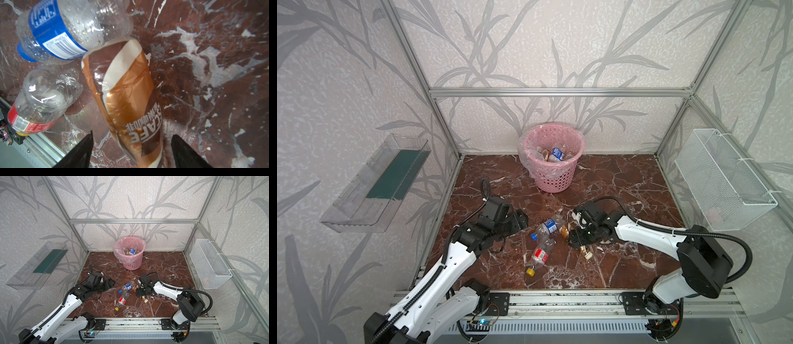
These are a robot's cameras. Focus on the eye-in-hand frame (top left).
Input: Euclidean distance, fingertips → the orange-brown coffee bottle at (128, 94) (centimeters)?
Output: 5.1 centimeters
